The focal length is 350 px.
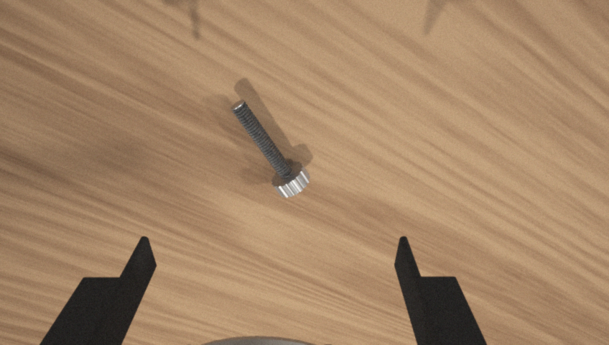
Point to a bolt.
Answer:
[286,173]

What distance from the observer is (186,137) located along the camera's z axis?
0.741 feet

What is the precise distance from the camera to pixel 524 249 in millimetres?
294

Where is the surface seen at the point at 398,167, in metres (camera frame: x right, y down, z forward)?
(0.065, -0.003, 0.244)

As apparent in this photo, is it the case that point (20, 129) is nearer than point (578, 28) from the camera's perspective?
No

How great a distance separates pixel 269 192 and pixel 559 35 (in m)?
0.198

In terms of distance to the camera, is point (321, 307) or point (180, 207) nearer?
point (180, 207)

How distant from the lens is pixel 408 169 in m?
0.245

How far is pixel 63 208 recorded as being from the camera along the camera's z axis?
0.254m

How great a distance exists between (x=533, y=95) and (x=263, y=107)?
0.548 feet

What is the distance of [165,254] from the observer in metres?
0.283

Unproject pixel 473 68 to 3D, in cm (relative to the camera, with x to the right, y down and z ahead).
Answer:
(9.9, -6.1, 20.7)

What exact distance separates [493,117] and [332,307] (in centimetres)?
21.3

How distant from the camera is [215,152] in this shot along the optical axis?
232 millimetres

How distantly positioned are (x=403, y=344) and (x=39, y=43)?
392 mm

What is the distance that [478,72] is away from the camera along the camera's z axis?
20.9 cm

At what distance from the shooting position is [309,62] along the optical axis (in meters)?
0.202

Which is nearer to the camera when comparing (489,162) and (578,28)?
(578,28)
